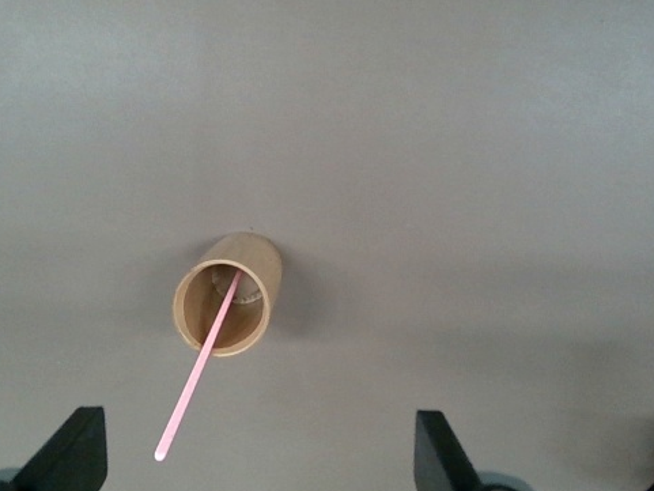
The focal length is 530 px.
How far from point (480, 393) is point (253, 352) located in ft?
0.804

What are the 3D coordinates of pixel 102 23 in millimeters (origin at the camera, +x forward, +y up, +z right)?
(490, 215, -217)

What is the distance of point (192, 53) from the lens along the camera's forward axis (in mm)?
497

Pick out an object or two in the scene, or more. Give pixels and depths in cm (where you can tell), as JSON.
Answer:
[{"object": "chopstick", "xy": [184, 403], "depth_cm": 37.3}, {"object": "cup", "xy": [225, 297]}]

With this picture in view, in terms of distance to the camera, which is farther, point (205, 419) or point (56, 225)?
point (205, 419)

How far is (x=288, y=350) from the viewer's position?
0.560m

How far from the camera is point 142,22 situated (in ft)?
1.609

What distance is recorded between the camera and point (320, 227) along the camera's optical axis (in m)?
0.533

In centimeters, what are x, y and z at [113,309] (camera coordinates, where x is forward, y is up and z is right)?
(55.2, -6.8, -22.8)

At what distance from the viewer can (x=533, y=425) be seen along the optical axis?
1.896 ft

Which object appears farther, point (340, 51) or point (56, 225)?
point (56, 225)

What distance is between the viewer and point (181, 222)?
0.531 metres

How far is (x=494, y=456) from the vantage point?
1.922 ft

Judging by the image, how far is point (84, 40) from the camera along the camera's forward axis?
0.493m

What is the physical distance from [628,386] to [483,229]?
0.233 metres

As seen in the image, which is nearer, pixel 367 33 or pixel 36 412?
pixel 367 33

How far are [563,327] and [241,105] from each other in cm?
39.7

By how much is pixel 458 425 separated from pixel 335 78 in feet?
1.266
